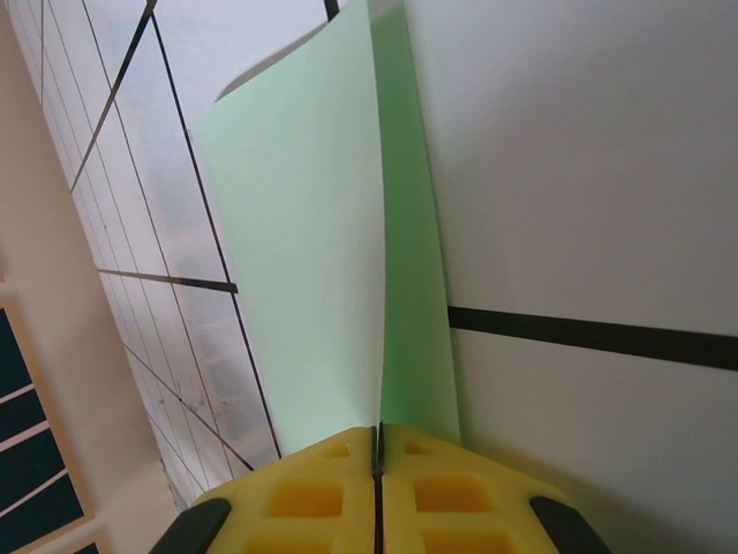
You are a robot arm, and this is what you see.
Is it the case that the spot at x=82, y=433 lies farther from the camera than the spot at x=416, y=227? Reply YES or NO. -> YES.
Is the spot at x=215, y=277 nearer to the point the photo was taken from than the spot at x=32, y=377? Reply YES or NO. -> YES.
Does the camera see the spot at x=23, y=239 at a greater distance than the spot at x=330, y=139? Reply YES or NO. -> YES.
Along the viewing direction, how far away is the spot at x=458, y=178? Measure in cm. -> 7.0
I'd like to know the distance between the spot at x=416, y=227 and the spot at x=82, y=433. Measure in cm. -> 69.8
